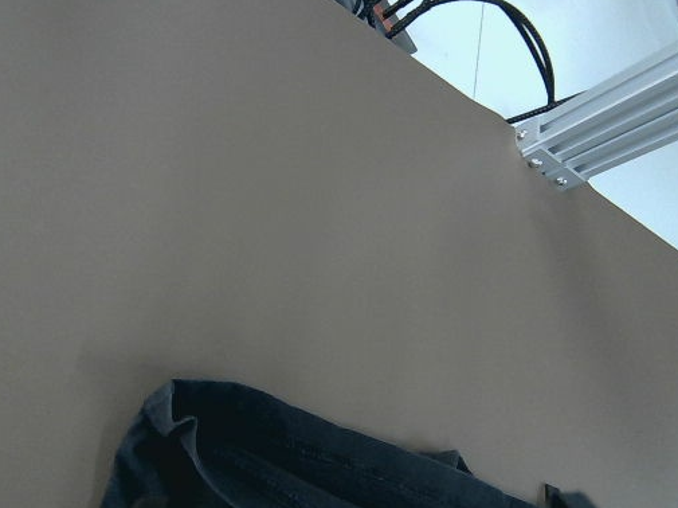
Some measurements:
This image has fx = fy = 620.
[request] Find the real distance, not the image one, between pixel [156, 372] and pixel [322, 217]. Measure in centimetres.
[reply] Best guess: 15.0 cm.
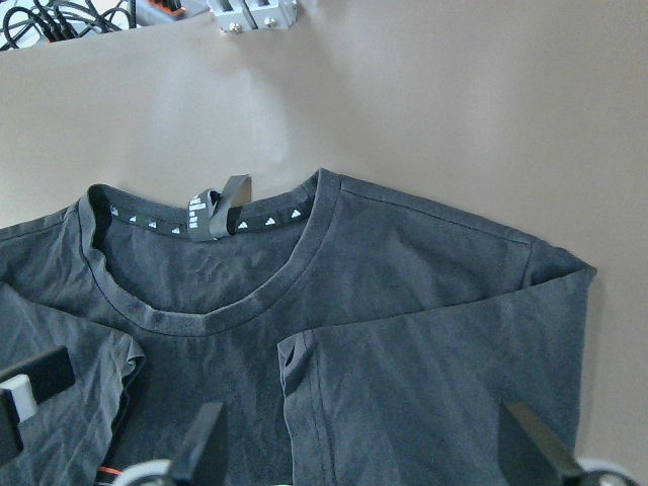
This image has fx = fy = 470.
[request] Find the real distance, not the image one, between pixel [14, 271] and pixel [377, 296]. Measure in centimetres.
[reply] Best guess: 31.4 cm.
